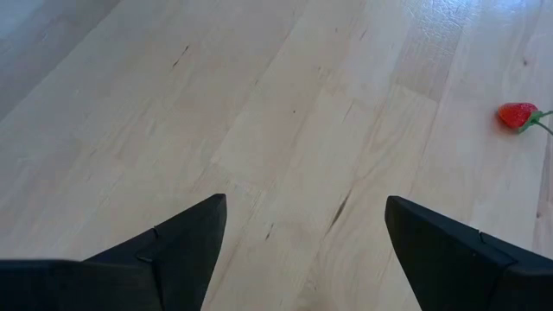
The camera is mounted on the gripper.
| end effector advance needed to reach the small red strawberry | 4.9 inches |
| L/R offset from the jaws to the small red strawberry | Right: 7.3 inches |
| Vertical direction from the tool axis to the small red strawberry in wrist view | Up |
